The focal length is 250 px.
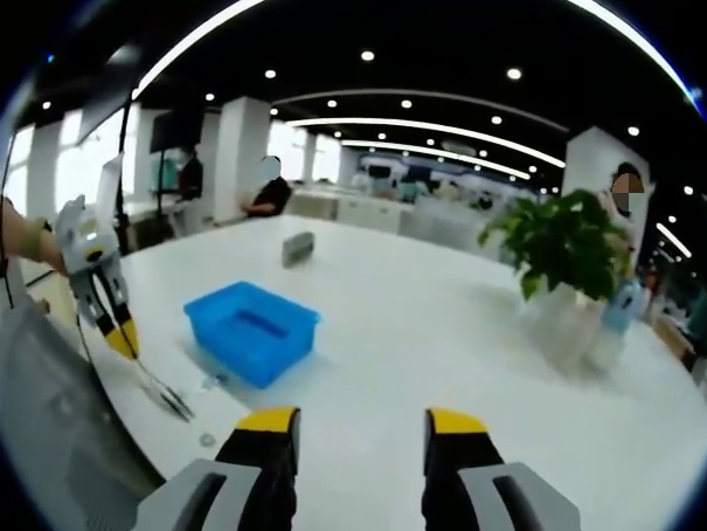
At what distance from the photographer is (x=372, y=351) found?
1.122 ft

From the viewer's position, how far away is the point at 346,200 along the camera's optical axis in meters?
2.841

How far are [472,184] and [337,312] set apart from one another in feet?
17.136

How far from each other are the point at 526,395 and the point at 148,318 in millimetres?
623

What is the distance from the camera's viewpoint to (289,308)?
13.34 inches

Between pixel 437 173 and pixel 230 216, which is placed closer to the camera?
pixel 230 216

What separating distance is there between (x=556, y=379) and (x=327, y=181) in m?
5.373

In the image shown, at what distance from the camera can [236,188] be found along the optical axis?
344.5cm

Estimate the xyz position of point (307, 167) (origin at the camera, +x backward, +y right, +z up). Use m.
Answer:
(-5.424, -1.063, 2.294)

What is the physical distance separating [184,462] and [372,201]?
9.091ft

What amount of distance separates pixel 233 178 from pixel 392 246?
3410 mm

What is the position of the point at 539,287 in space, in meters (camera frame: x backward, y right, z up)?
(-0.398, 0.375, -0.035)

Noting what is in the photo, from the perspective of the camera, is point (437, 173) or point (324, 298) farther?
point (437, 173)

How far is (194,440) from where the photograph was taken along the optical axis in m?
0.159

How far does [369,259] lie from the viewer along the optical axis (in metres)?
0.749

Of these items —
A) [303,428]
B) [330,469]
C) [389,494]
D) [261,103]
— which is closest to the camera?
[389,494]

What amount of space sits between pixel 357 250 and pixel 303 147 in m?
5.419

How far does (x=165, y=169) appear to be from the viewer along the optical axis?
1.418 m

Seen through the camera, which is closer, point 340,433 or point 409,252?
point 340,433

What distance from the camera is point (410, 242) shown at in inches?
41.17

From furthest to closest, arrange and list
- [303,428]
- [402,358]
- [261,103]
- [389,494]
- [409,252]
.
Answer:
1. [261,103]
2. [409,252]
3. [402,358]
4. [303,428]
5. [389,494]

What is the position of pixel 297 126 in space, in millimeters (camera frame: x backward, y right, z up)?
(-4964, -1287, 3204)

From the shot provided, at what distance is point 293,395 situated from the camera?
246mm
